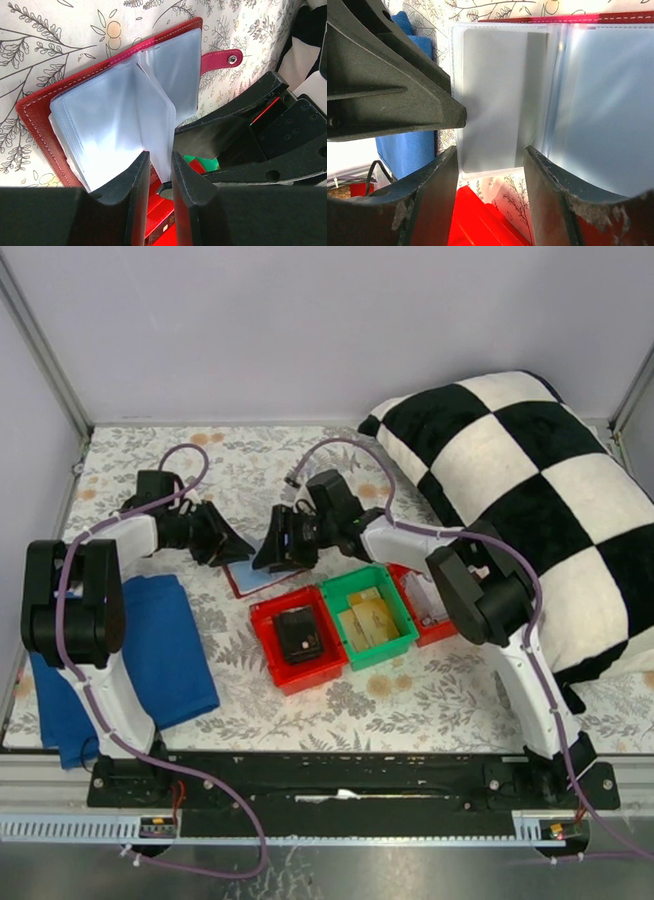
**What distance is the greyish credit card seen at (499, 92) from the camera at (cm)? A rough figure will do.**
13 centimeters

